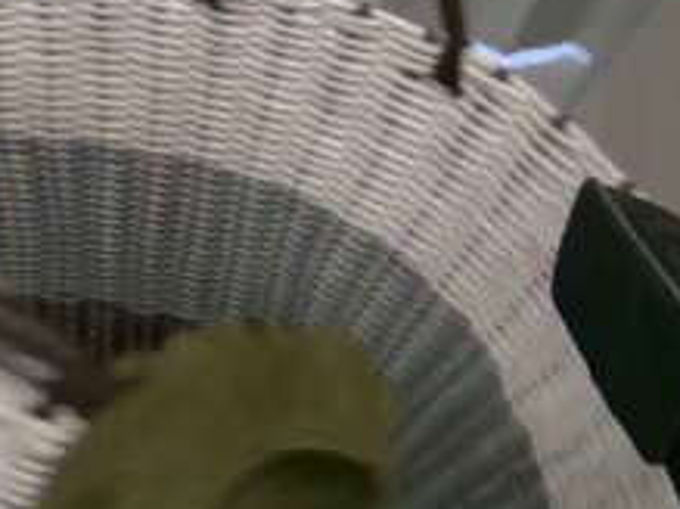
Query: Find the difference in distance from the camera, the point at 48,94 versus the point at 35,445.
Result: About 28.4cm.
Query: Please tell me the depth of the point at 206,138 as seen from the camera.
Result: About 62.6cm.
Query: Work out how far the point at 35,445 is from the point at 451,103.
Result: About 31.6cm.
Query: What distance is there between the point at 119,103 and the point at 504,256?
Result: About 24.5cm.
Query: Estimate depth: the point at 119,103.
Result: About 61.6cm.
